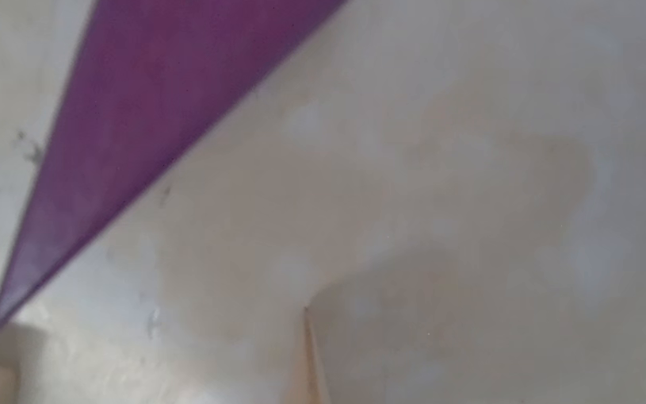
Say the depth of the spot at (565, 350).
Somewhere near 10.6 cm.
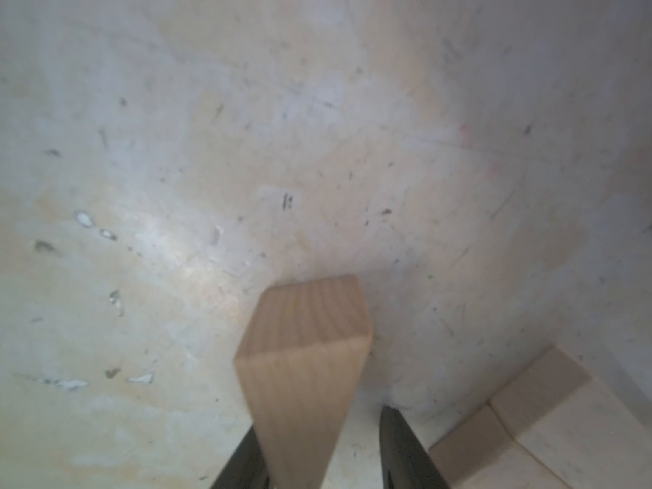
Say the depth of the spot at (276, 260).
Somewhere near 7.3 cm.
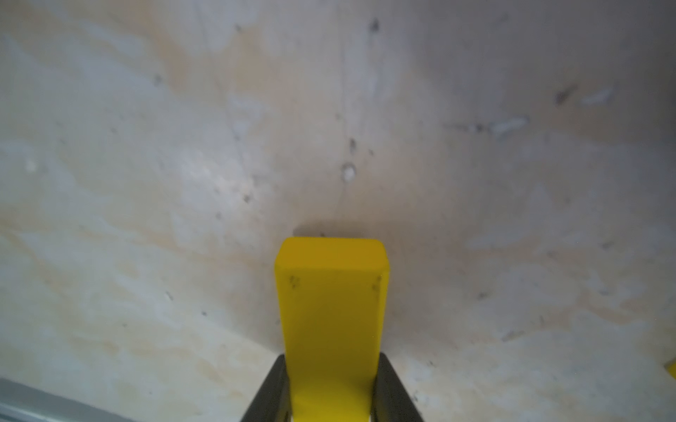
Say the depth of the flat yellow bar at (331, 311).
Somewhere near 6.5 cm.
